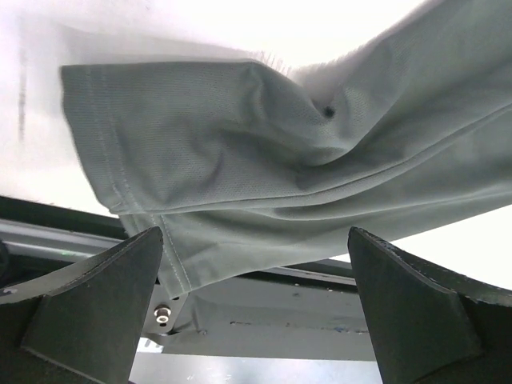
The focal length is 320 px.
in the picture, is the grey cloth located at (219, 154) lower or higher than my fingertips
higher
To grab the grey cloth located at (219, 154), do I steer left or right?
left
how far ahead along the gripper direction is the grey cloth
0.055 m
